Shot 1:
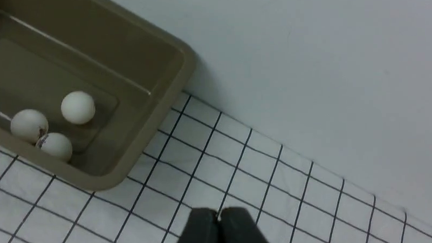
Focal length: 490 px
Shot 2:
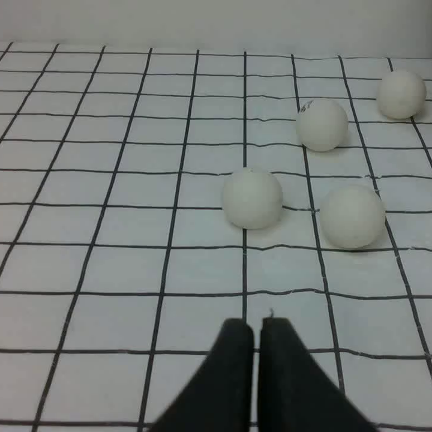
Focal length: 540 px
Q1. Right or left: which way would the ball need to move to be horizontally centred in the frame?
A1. Left.

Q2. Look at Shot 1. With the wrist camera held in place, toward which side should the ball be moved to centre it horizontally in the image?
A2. Right.

